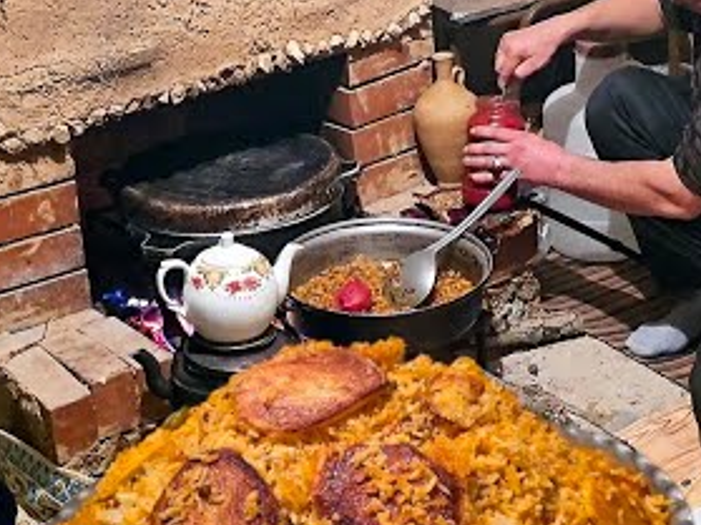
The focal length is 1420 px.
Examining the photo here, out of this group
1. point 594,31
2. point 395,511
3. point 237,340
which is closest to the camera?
point 395,511

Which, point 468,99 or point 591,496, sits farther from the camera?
point 468,99

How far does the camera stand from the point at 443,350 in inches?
118

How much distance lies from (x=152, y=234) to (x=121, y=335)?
0.24 metres

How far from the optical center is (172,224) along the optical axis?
128 inches

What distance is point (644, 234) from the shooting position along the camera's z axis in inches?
139

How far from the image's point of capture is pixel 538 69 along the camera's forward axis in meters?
3.56

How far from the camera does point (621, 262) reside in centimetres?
364

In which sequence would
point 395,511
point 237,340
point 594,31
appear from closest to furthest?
1. point 395,511
2. point 237,340
3. point 594,31

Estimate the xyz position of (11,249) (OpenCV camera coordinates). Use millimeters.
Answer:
(-760, -29, 3218)

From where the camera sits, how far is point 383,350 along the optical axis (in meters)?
2.69

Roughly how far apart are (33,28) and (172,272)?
2.06 ft

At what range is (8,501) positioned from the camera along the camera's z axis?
2.54m

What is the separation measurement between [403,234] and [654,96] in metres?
0.84

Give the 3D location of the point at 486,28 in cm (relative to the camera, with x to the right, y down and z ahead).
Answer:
(37, -63, 382)

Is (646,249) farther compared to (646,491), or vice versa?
(646,249)

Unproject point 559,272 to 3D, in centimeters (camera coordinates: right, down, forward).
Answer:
(53, 3, 356)

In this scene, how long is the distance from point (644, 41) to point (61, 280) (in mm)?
1613

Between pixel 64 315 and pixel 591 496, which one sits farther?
pixel 64 315

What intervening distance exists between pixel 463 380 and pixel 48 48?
1.22 m

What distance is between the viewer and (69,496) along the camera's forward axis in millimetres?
3063

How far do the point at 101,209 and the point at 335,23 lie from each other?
746 millimetres

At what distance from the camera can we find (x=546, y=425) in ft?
8.54
